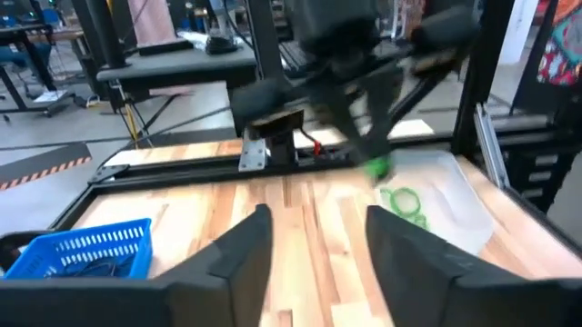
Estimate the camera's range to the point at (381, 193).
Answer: 49.6 cm
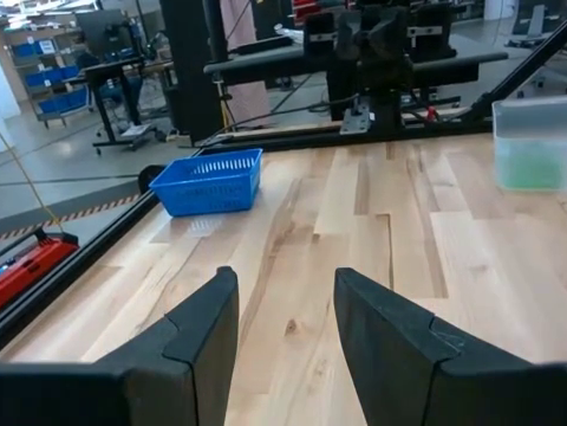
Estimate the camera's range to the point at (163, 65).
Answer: 429.2 cm
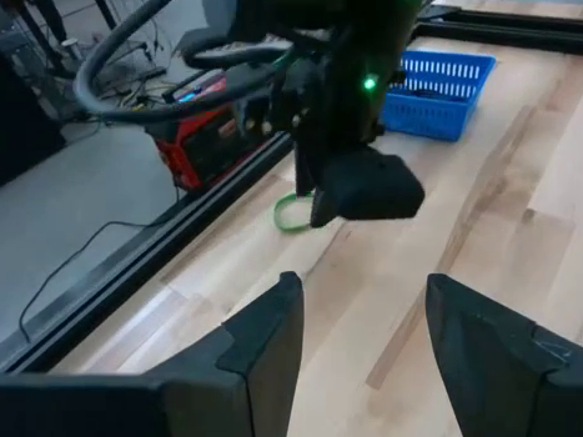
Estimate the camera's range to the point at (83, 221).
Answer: 191.9 cm
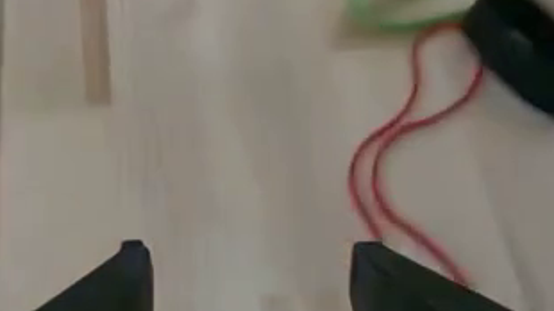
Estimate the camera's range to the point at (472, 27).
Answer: 23.6 cm
